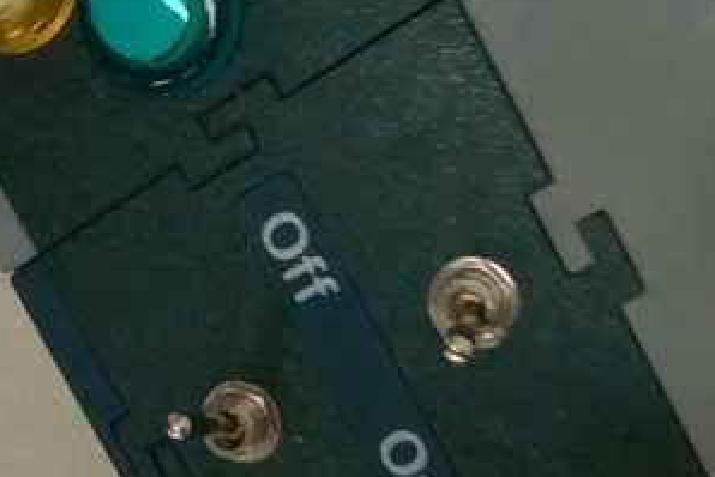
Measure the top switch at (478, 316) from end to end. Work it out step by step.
Real size ≈ 1.7 cm
Edge pixels: (457, 260), (490, 348)
Size in the image = sqrt((490 - 457)^2 + (348 - 260)^2) = 94 px
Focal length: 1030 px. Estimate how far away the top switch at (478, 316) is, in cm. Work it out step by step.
Depth = focal length * real size / size in the image = 1030 * 1.7 / 94 = 18.6 cm
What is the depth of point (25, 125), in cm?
20.2
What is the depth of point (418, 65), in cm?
18.2
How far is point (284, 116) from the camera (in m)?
0.189
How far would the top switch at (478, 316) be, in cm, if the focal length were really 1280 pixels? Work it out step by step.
Depth = focal length * real size / size in the image = 1280 * 1.7 / 94 = 23.1 cm
